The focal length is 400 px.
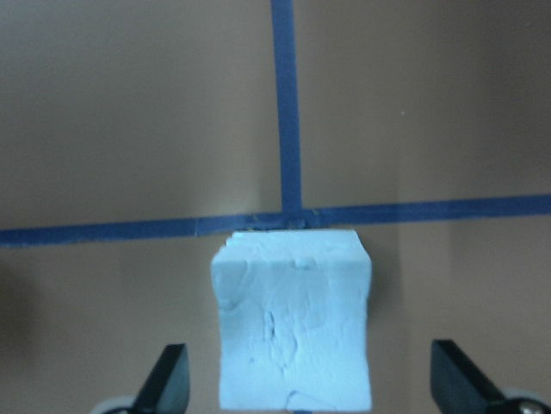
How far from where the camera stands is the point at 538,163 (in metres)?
0.190

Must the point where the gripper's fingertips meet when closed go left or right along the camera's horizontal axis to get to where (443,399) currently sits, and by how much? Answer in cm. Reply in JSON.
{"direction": "right", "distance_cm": 4.4}

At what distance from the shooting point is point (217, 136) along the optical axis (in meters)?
0.201

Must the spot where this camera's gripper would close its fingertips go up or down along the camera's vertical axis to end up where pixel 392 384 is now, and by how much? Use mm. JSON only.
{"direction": "down", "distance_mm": 36}

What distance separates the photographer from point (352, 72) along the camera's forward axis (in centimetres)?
19.1

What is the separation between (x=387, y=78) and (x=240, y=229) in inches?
4.07

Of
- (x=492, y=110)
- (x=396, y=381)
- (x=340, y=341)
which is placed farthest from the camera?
(x=396, y=381)

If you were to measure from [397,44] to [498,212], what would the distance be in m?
0.094

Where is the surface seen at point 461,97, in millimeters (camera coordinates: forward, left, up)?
(189, -87, 51)

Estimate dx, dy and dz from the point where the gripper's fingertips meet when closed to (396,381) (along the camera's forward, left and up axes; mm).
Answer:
(51, -51, -34)

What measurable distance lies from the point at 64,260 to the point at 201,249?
76 millimetres

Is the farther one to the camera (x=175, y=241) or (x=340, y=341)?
(x=175, y=241)

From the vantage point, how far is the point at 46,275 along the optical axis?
8.62 inches

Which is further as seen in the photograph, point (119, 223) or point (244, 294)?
point (119, 223)

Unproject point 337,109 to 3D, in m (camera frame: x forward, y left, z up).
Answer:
(0.194, -0.029, 0.047)

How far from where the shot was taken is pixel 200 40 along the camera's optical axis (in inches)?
7.67

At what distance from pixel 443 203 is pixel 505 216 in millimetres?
30

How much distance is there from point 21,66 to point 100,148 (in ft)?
0.191

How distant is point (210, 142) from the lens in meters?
0.201

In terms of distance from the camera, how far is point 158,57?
7.79 inches

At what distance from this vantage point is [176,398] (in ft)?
0.425

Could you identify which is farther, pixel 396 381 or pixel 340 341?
pixel 396 381

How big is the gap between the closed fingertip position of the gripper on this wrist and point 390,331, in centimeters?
6.7

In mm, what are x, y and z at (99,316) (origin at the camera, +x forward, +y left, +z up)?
(220, 98, -60)

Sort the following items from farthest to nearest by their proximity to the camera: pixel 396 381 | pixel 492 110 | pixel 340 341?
1. pixel 396 381
2. pixel 492 110
3. pixel 340 341

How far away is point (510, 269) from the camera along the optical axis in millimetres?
198

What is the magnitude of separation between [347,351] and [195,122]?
0.419 feet
